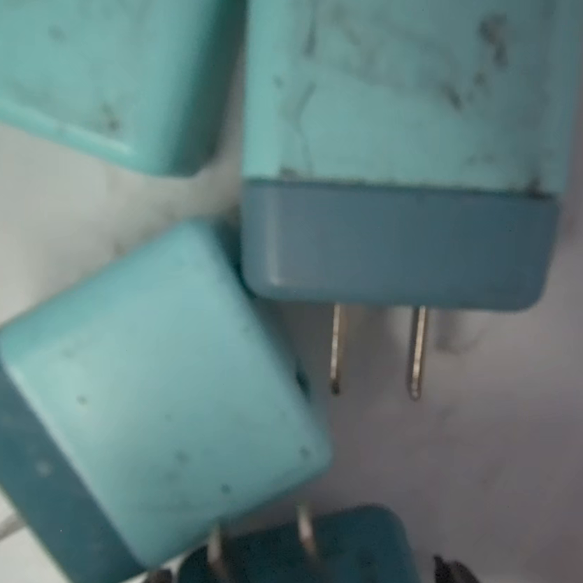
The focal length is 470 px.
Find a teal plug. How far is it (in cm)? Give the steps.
Location: (418, 14)
Opposite edges: (244, 143), (569, 155)
Size in the image = √((569 − 244)² + (155 − 143)²) = 325 px
Actual size ≈ 4.0 cm
Distance = focal length × actual size / size in the image = 470 × 4.0 / 325 = 5.8 cm
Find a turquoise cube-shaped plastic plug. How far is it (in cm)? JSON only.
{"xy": [63, 19], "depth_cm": 5.8}
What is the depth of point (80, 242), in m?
0.084
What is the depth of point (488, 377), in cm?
9.7
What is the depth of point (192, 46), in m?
0.061
